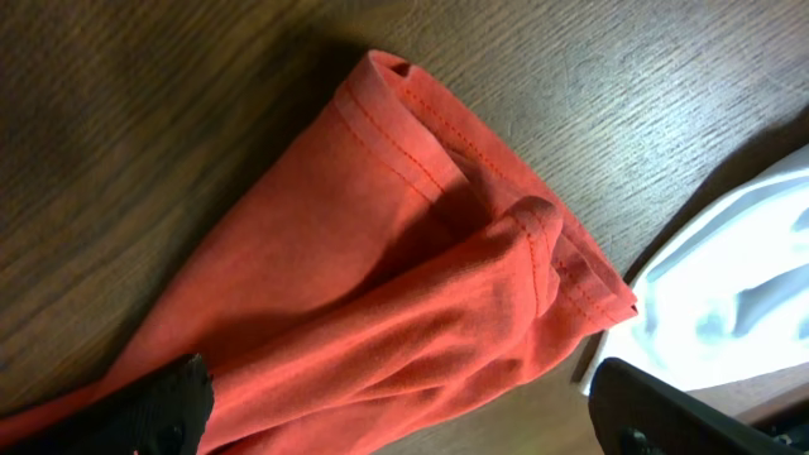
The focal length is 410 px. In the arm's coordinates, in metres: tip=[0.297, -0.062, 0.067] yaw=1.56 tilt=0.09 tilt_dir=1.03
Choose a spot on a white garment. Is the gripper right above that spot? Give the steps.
White garment: at (717, 333)
Where the gripper would land: (388, 249)
Offset right in the picture: about 0.156 m
Offset up in the picture: about -0.059 m
Picture right, in the arm's axes = (cos(yaw), sin(yaw)) = (cos(1.56), sin(1.56)) = (0.011, 1.000)
Picture up, in the arm's axes = (-sin(yaw), cos(yaw)) = (-1.000, 0.011)
Move = offset right * picture right + offset up * picture up = 0.156 * (0.011, 1.000) + (-0.059) * (-1.000, 0.011) = (0.061, 0.155) m
Target = tip + move = (0.297, -0.062) + (0.061, 0.155) = (0.358, 0.093) m
Length of the move = sqrt(0.061^2 + 0.155^2) = 0.167 m
Lined up (within 0.02 m)? 0.167 >= 0.02, so no
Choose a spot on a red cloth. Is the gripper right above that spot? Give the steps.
Red cloth: at (400, 279)
Where the gripper would land: (388, 249)
Offset right in the picture: about 0.003 m
Offset up in the picture: about -0.009 m
Picture right, in the arm's axes = (cos(yaw), sin(yaw)) = (cos(1.56), sin(1.56)) = (0.011, 1.000)
Picture up, in the arm's axes = (-sin(yaw), cos(yaw)) = (-1.000, 0.011)
Move = offset right * picture right + offset up * picture up = 0.003 * (0.011, 1.000) + (-0.009) * (-1.000, 0.011) = (0.009, 0.003) m
Target = tip + move = (0.297, -0.062) + (0.009, 0.003) = (0.306, -0.059) m
Length of the move = sqrt(0.009^2 + 0.003^2) = 0.009 m
Lined up (within 0.02 m)? 0.009 < 0.02, so yes
